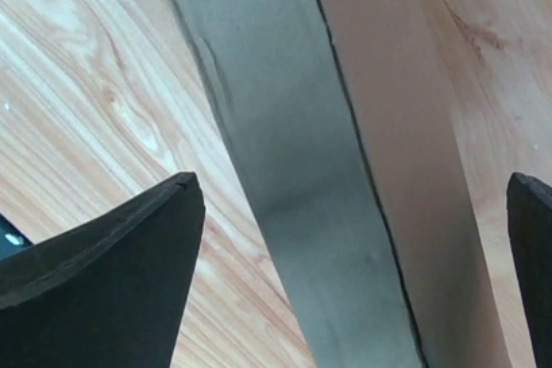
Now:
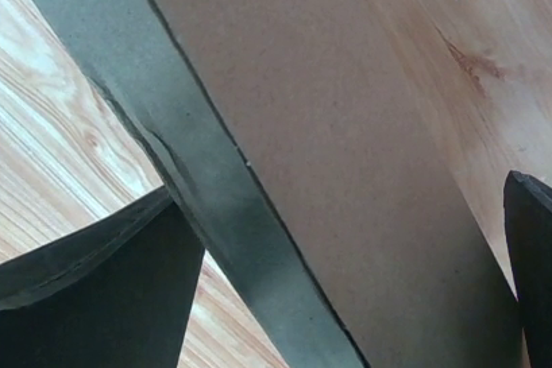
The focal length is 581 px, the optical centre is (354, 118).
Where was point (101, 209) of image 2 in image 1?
[115, 164]
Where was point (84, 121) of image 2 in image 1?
[103, 77]
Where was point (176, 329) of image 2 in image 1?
on the gripper
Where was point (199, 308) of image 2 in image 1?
[204, 264]
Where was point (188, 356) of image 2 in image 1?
[191, 311]
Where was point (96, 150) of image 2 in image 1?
[113, 105]
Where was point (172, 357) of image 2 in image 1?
on the gripper
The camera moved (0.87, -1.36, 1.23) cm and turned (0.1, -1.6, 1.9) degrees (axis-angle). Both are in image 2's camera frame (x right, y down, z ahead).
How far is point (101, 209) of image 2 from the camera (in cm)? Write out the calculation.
Same point in image 1: (115, 164)
Lens distortion: small
With the camera's turn undone = (115, 164) rotated by (-0.1, 1.6, -1.9) degrees = (135, 172)
Shift in y = 172 − 209 = -37 px
Pixels from centre = 172 − 118 = 54 px
Depth = (focal length × move down − pixels from centre × move ahead) ÷ shift = (581 × (-1.36) − 54 × 1.23) ÷ (-37) = (-790.16 − 66.42) ÷ (-37) = -856.58 ÷ (-37) = 23.2 cm
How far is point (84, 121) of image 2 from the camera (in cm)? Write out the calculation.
Same point in image 1: (103, 77)
Lens distortion: small
With the camera's turn undone = (103, 77) rotated by (-0.1, 1.6, -1.9) degrees = (121, 86)
Shift in x = 121 − 84 = 37 px
Pixels from centre = 121 − 354 = -233 px
Depth = (focal length × move right − pixels from centre × move ahead) ÷ shift = (581 × 0.87 − (-233) × 1.23) ÷ 37 = (505.47 − (-286.59)) ÷ 37 = 792.06 ÷ 37 = 21.4 cm
